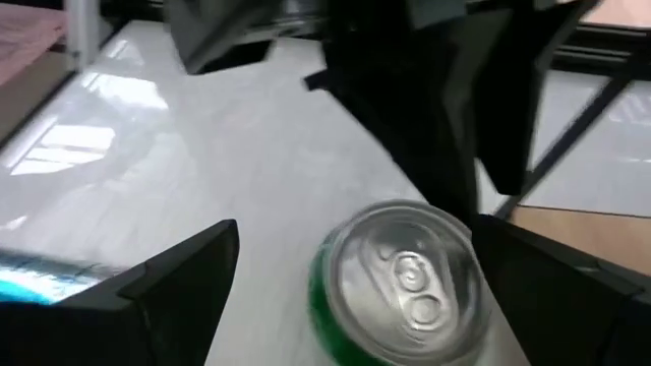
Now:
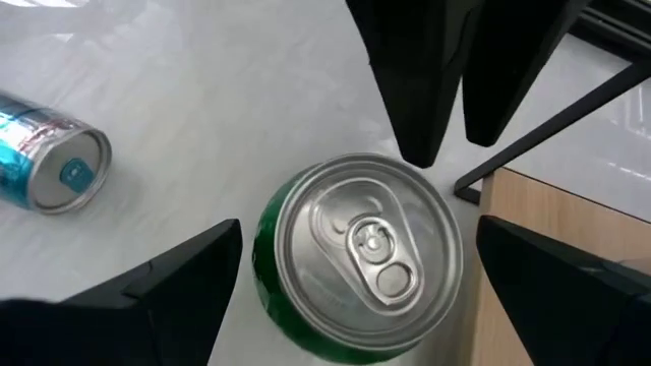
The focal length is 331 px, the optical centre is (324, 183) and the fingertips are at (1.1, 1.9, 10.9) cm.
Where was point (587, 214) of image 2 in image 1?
[621, 227]
